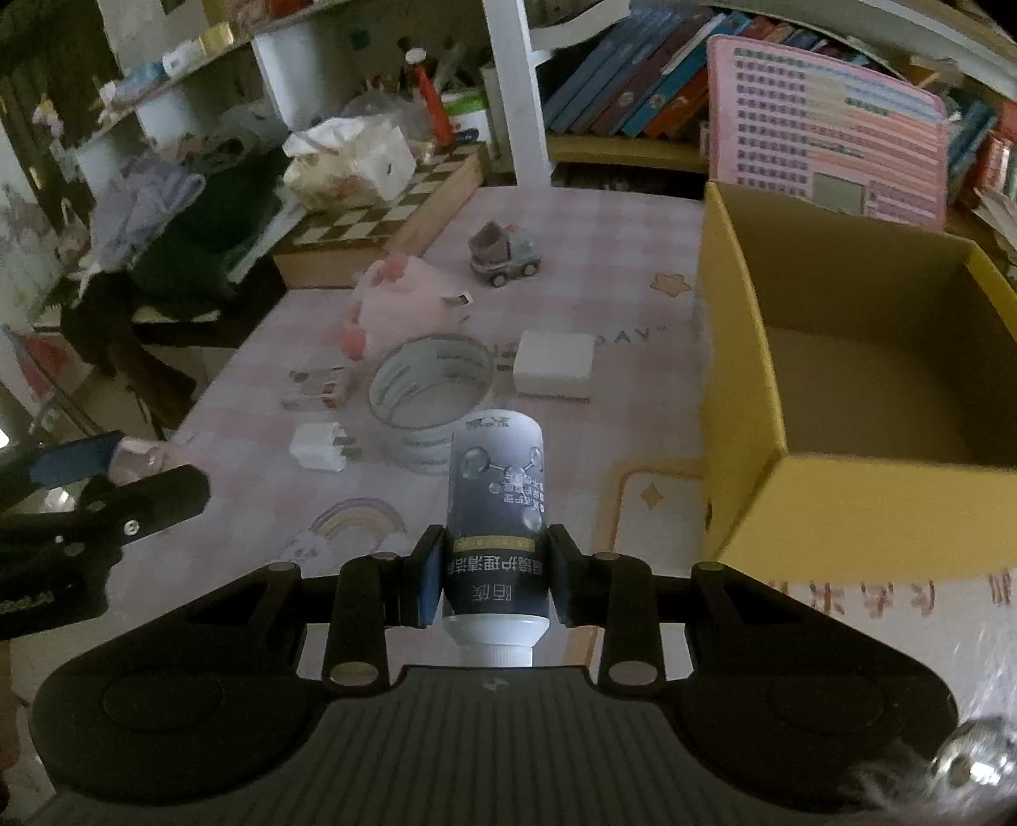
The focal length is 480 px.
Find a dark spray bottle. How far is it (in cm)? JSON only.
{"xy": [496, 509], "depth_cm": 12.7}
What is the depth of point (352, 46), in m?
0.663
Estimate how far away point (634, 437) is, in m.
0.285
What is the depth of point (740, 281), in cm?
19.0
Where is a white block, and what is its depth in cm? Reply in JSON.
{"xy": [553, 364], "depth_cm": 29.9}
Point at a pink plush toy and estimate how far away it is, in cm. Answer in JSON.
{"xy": [401, 299], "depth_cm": 30.5}
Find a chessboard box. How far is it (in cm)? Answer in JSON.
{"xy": [382, 223], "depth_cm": 42.5}
